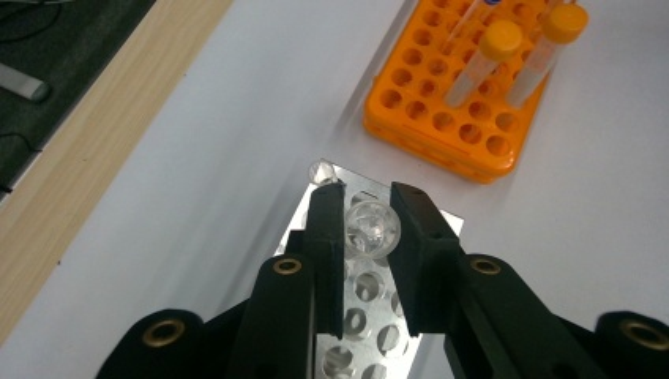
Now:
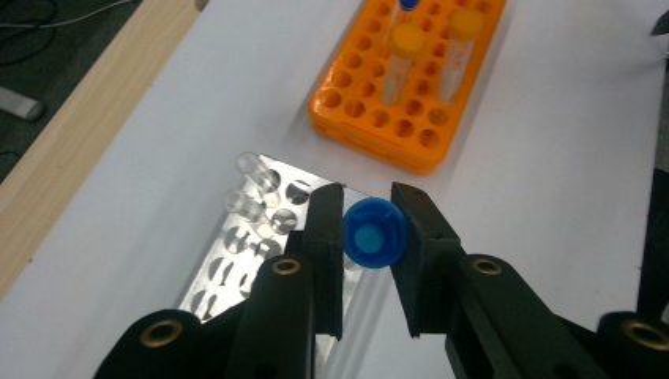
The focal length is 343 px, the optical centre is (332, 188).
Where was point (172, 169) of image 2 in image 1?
[210, 168]
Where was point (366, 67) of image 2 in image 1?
[427, 64]
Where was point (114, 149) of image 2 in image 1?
[146, 143]
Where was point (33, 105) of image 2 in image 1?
[39, 85]
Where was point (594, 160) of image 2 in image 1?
[663, 172]
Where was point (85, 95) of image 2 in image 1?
[112, 82]
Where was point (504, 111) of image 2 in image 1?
[565, 115]
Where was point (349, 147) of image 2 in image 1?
[401, 150]
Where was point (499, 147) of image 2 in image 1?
[560, 155]
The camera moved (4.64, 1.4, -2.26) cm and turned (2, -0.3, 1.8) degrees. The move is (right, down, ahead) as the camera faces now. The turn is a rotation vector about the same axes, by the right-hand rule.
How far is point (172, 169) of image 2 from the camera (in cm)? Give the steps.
Same point in image 1: (210, 168)
Lens distortion: small
With the camera's turn undone = (210, 168) rotated by (-2, 0.3, -1.8) degrees = (212, 184)
Parallax in x = 212 − 172 = 40 px
Pixels from centre = 212 − 332 = -120 px
Depth = (focal length × move right − pixels from centre × move ahead) ÷ parallax = (343 × 4.64 − (-120) × (-2.26)) ÷ 40 = (1591.52 − 271.2) ÷ 40 = 1320.32 ÷ 40 = 33.0 cm
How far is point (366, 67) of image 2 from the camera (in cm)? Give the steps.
Same point in image 1: (427, 64)
Lens distortion: small
With the camera's turn undone = (427, 64) rotated by (-2, 0.3, -1.8) degrees = (424, 74)
Parallax in x = 424 − 366 = 58 px
Pixels from centre = 424 − 332 = 92 px
Depth = (focal length × move right − pixels from centre × move ahead) ÷ parallax = (343 × 4.64 − 92 × (-2.26)) ÷ 58 = (1591.52 − (-207.92)) ÷ 58 = 1799.44 ÷ 58 = 31.0 cm
